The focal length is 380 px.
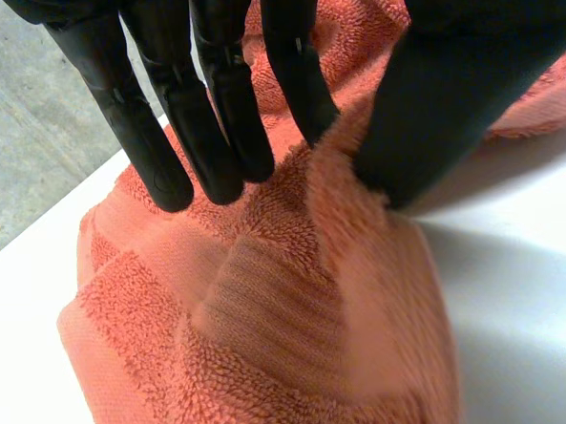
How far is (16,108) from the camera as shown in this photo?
1.730ft

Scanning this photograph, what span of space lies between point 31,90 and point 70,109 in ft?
0.181

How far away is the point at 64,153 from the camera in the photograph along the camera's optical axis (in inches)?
22.50

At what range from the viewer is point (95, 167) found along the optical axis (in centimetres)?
60.1

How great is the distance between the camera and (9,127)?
0.523m

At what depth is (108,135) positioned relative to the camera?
0.612m

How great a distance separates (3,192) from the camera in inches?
20.61

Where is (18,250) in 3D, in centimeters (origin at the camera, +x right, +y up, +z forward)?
(-33.7, -4.9, 46.9)

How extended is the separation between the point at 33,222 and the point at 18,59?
0.770 ft

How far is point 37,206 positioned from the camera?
1.811ft

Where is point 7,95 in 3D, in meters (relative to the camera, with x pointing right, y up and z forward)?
(-0.391, 0.165, 0.520)

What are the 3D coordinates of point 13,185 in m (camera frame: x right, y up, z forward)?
(-0.390, 0.038, 0.531)

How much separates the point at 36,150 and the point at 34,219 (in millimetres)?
103

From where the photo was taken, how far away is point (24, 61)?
530mm

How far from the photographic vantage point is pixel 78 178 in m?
0.586
